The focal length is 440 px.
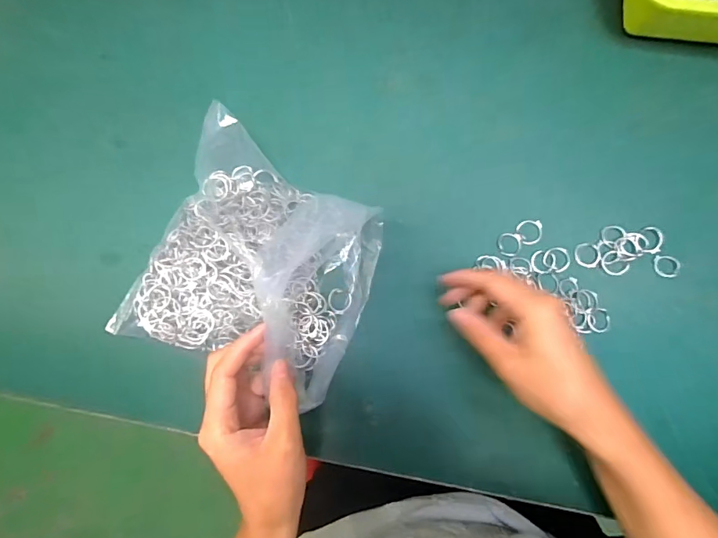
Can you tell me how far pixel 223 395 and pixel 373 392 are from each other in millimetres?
147

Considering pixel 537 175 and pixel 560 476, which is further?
pixel 537 175

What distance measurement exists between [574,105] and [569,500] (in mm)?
348

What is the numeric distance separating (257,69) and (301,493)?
0.376 m

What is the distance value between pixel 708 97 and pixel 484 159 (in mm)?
240

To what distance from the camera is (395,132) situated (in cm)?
41.9

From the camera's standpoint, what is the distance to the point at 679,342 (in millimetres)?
389

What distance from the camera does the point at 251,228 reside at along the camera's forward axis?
37.7 centimetres

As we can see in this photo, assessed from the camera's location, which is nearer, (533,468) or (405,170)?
(533,468)

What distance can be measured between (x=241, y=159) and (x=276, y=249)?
3.23 inches

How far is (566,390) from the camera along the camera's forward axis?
0.269m

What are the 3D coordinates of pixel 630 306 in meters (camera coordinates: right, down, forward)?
(0.239, 0.033, 0.391)

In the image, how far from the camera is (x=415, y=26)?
1.424 feet

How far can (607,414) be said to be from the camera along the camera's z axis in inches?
10.59

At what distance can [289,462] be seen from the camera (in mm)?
271

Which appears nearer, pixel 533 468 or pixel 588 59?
pixel 533 468

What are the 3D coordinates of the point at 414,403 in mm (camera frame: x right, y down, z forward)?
(48, 117, 385)

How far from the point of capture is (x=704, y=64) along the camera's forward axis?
44.2cm

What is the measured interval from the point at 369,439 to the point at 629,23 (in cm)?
46.2

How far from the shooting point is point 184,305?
14.31 inches

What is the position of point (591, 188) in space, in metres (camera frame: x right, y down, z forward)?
(0.214, -0.075, 0.409)
